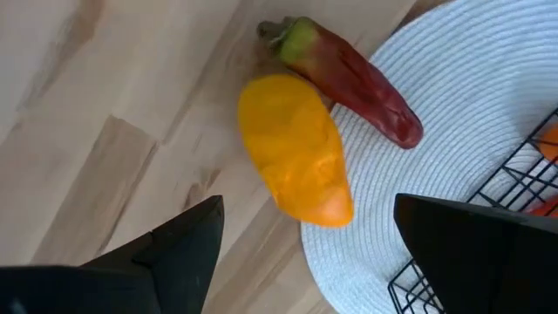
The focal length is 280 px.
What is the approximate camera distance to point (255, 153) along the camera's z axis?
0.574 feet

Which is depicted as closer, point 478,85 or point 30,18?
point 30,18

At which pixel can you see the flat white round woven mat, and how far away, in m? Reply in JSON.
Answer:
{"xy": [453, 113], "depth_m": 0.228}

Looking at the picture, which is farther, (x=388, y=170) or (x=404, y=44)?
(x=388, y=170)

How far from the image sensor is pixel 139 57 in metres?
0.191

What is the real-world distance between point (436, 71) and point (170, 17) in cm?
19.6

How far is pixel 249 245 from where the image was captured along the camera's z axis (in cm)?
25.9

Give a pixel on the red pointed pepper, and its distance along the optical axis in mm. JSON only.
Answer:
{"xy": [353, 78], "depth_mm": 185}

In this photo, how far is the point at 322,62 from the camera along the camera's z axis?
0.176 metres

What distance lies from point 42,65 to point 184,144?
10.4 centimetres

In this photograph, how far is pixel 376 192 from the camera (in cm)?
24.6

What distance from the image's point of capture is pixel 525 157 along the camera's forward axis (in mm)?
247

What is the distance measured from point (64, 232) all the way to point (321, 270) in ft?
0.745

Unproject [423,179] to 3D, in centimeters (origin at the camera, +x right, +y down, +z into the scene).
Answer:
(12.3, 1.8, 24.6)

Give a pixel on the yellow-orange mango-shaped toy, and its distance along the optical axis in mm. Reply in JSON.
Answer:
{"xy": [296, 148], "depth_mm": 170}

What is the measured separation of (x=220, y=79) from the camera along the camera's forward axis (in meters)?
0.202

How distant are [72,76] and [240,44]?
11.7 cm

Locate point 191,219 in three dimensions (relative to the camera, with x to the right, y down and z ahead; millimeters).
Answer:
(-26, 18, 81)

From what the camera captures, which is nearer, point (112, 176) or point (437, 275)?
point (437, 275)

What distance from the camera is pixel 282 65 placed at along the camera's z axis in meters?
0.202
